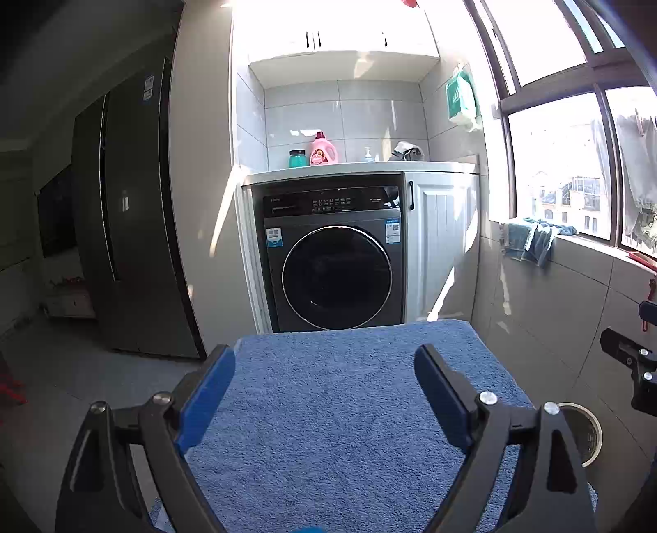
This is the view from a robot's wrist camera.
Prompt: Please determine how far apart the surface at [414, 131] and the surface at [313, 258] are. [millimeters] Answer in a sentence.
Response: Going straight from the surface at [414, 131] to the surface at [313, 258] covers 1212 millimeters.

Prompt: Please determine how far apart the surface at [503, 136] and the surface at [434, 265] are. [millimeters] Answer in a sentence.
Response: Going straight from the surface at [503, 136] to the surface at [434, 265] covers 756 millimeters.

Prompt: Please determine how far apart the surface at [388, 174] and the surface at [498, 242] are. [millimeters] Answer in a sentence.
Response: Going straight from the surface at [388, 174] to the surface at [498, 242] covers 584 millimeters.

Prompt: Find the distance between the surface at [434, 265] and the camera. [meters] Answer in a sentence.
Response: Measured from the camera, the surface at [434, 265] is 1.124 meters away.

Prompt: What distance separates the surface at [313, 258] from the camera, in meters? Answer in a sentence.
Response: Looking through the camera, the surface at [313, 258] is about 1.067 meters away.

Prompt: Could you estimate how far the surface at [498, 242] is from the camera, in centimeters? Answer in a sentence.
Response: The surface at [498, 242] sits 93.1 centimeters from the camera.

